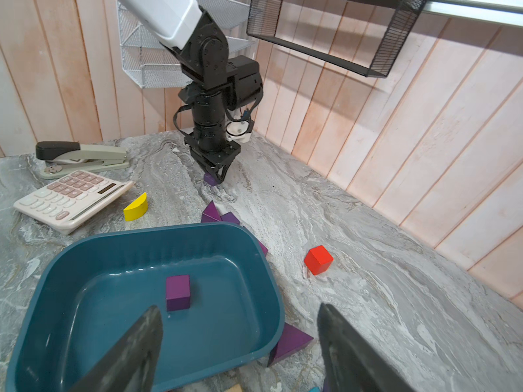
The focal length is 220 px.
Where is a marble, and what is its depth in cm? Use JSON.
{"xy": [455, 338], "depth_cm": 33.0}
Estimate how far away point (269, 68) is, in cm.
74.0
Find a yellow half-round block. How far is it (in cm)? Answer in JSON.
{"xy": [135, 209], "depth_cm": 38.1}
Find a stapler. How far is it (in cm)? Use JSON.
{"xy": [66, 157], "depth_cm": 42.7}
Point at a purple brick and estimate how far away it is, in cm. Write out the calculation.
Pixel: (177, 283)
Endpoints: (166, 293), (190, 292)
Apparent span = sqrt((190 - 166)**2 + (293 - 292)**2) = 24 px
Actual span ~ 2.9 cm
Distance = focal length * actual span / apparent span = 220 * 2.9 / 24 = 26.6 cm
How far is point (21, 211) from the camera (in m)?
0.346
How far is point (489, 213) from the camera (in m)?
0.423
